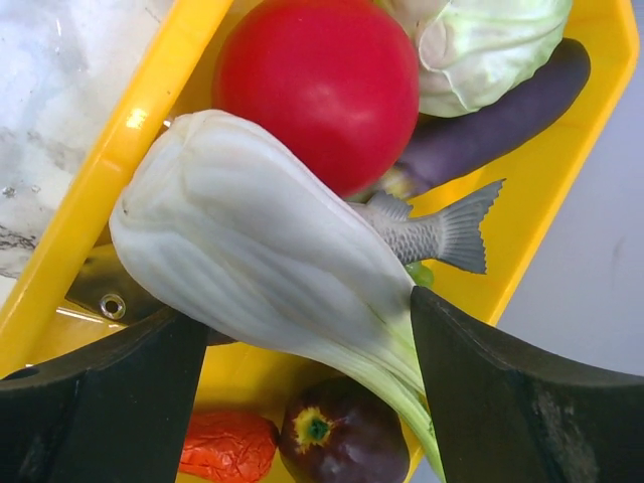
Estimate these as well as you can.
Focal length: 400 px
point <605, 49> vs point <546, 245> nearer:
Point <605, 49>
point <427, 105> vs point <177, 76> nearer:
Point <177, 76>
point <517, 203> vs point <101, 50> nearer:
Point <101, 50>
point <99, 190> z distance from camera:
0.108 meters
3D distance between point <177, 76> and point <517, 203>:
0.235 meters
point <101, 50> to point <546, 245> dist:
0.370 meters
